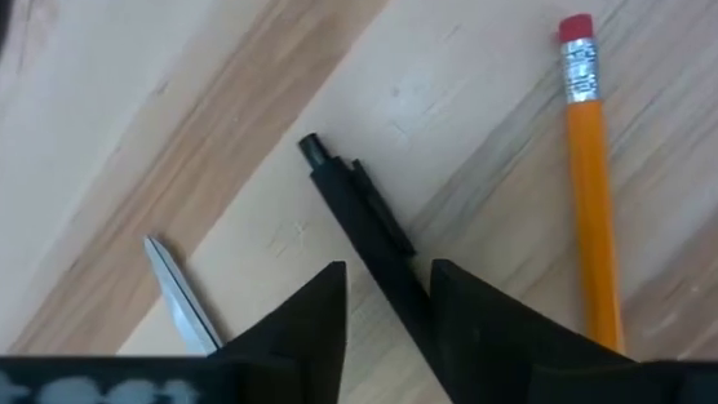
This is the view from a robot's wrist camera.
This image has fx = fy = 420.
### If the image were wrongly displayed as its mirror image, which way would one look from the black pen at (359, 209) to find the red eraser at (576, 29), right or left?
left

### A robot computes the horizontal offset from the black pen at (359, 209) to the red eraser at (576, 29) in image pixels, with x increasing rightward. Is that offset negative or positive?
positive

